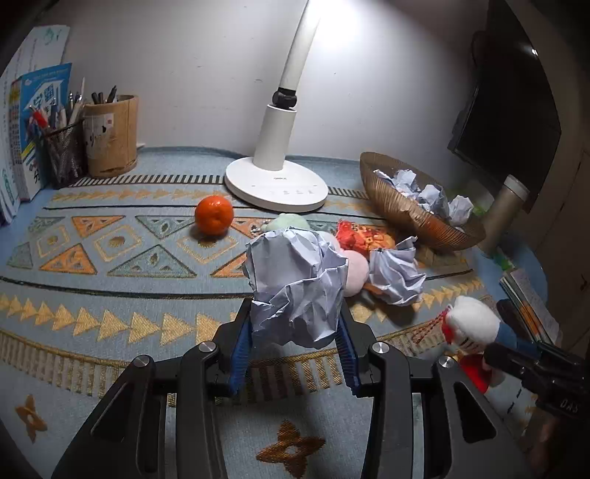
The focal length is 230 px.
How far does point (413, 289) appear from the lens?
0.181 meters

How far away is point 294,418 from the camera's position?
11.5cm

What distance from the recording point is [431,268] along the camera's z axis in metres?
0.286

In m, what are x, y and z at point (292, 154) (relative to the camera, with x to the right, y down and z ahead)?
(0.001, -0.178, 0.417)

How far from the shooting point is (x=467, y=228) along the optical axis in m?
0.338

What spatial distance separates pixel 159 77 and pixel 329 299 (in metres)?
0.412

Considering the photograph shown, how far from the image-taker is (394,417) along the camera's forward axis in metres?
0.043

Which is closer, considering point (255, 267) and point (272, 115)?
point (255, 267)

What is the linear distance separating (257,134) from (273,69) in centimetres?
12.7

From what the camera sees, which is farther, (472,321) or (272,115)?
(272,115)

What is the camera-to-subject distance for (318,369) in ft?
0.483

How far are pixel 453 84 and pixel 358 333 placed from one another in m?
0.626

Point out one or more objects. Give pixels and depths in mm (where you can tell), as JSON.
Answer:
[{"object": "cardboard pen cup", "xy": [110, 135]}, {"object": "red snack packet", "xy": [363, 238], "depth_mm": 255}, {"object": "mesh pen holder", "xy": [62, 153]}, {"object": "crumpled white paper ball", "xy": [295, 287], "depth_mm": 91}]

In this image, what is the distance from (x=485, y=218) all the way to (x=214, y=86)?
0.627 metres

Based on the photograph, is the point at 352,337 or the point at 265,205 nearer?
the point at 352,337

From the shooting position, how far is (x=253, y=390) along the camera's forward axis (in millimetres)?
125

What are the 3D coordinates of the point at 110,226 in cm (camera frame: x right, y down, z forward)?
(-20.2, -2.2, 19.1)

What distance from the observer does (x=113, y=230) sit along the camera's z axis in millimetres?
189
